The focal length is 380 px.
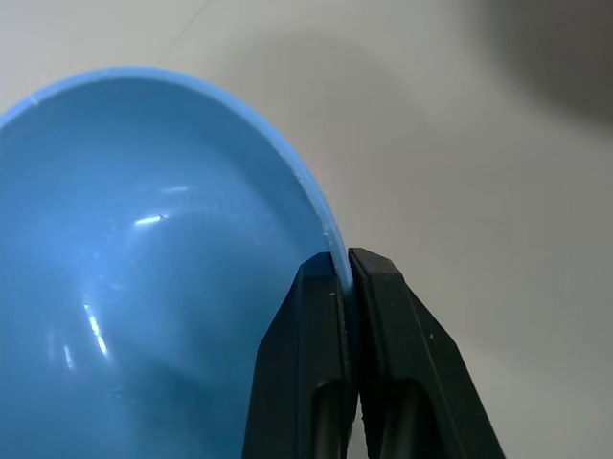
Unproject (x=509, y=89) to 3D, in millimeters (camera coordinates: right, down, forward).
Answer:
(77, -56, 145)

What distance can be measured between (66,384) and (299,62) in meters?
0.17

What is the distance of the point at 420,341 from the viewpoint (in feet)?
0.21

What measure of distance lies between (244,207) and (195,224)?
0.068ft

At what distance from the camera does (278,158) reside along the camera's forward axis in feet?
0.35

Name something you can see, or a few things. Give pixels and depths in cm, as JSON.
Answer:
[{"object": "blue bowl", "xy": [144, 267], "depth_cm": 14.1}]

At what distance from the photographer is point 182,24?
9.42 inches

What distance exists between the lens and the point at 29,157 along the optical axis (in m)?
0.11

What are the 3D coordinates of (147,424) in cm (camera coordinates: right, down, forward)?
(-5.8, 6.8, 13.5)

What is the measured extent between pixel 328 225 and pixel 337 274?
1.5 cm

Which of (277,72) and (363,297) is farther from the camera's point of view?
(277,72)

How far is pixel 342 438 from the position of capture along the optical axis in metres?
0.07

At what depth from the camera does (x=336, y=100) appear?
17.7 centimetres

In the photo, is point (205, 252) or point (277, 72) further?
point (277, 72)

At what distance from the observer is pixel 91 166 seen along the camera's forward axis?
0.12 m

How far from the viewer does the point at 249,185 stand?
0.12 m

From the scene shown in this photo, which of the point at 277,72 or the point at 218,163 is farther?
the point at 277,72

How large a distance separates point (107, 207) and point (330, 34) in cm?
13.4
